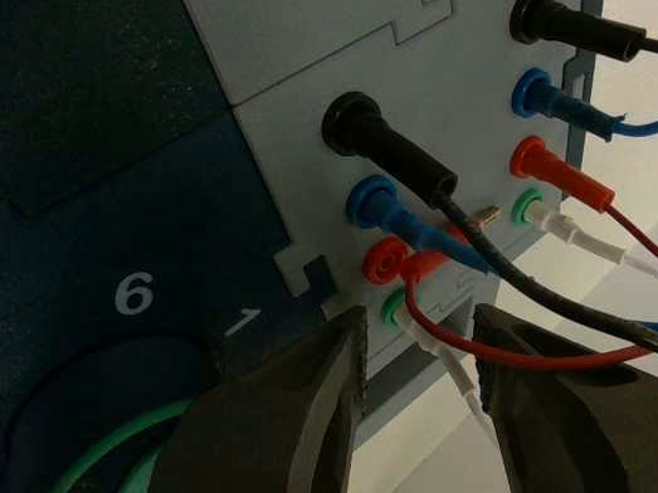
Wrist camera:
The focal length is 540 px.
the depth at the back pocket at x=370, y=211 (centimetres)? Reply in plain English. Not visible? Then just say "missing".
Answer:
missing
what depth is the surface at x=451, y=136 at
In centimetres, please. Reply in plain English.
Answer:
The camera is 13.5 cm from the surface at x=451, y=136.
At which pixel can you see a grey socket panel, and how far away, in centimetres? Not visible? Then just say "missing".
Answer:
x=300, y=19, 9.5 cm
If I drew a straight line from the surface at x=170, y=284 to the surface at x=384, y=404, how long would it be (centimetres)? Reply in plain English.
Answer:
Close to 10.9 cm.
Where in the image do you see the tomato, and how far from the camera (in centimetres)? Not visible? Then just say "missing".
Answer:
missing
